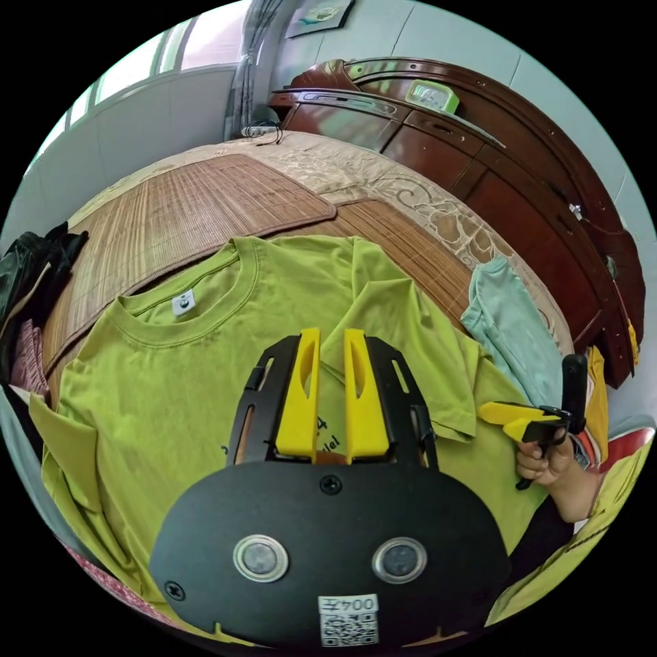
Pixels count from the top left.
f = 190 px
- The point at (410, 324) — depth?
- 31.7 cm
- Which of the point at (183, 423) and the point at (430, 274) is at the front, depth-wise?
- the point at (183, 423)
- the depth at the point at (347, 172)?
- 63.9 cm
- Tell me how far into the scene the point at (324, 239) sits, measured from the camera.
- 38.0 cm
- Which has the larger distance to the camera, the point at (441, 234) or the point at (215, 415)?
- the point at (441, 234)
